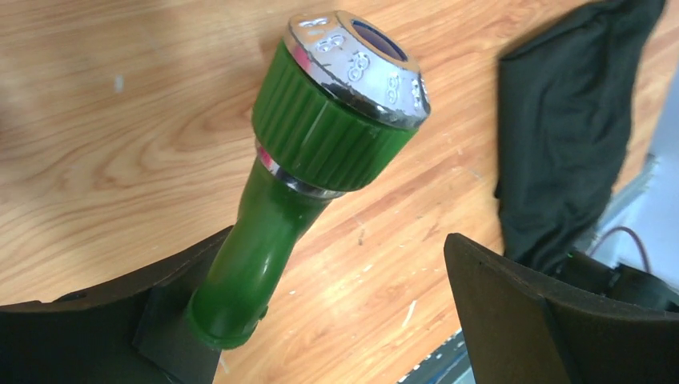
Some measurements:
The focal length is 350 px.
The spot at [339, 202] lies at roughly 24.7cm from the camera.
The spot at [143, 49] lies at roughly 14.9cm from the camera.
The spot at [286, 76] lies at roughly 7.1cm from the camera.
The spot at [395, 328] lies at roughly 36.3cm from the camera.
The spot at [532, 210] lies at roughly 37.3cm from the camera.
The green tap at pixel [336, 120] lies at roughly 7.1cm from the camera.
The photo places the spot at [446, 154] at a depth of 29.2cm.
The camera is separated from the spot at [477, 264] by 11.2cm.
